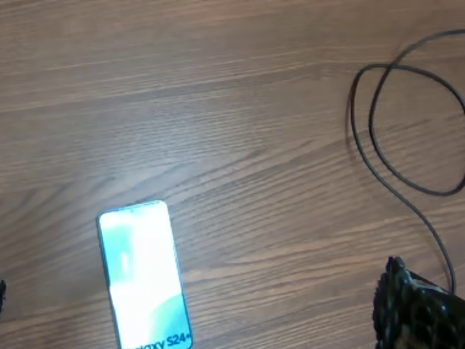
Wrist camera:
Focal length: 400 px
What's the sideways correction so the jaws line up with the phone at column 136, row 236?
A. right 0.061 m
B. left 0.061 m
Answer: B.
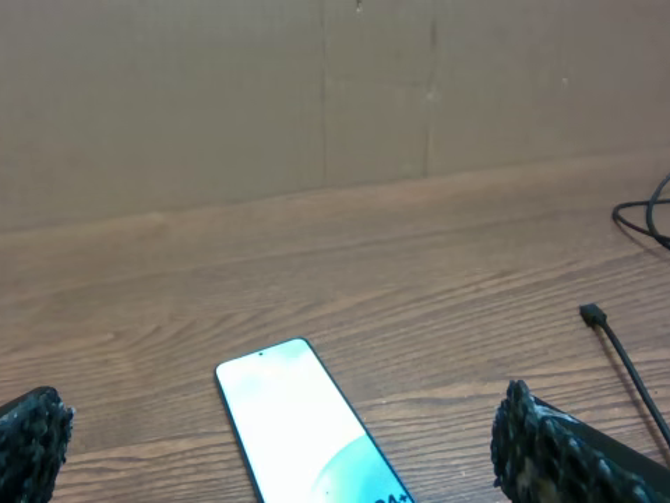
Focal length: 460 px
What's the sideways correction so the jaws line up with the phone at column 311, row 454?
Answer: right 0.015 m
